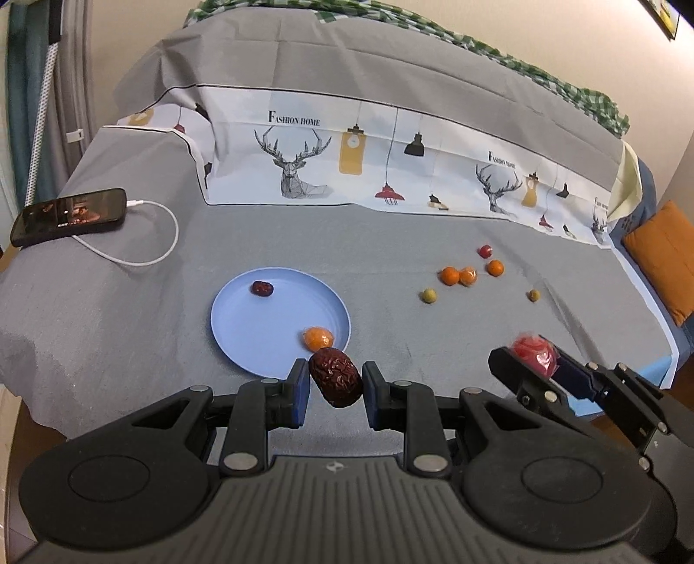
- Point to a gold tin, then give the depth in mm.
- No gold tin in view, so I can't say.
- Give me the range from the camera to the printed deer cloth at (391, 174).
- 795 millimetres
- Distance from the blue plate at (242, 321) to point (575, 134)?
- 1155 millimetres
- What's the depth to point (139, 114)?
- 553 millimetres
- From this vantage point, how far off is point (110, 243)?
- 295 millimetres
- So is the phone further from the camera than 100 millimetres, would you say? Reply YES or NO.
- YES
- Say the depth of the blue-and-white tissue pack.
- There isn't a blue-and-white tissue pack in this view.
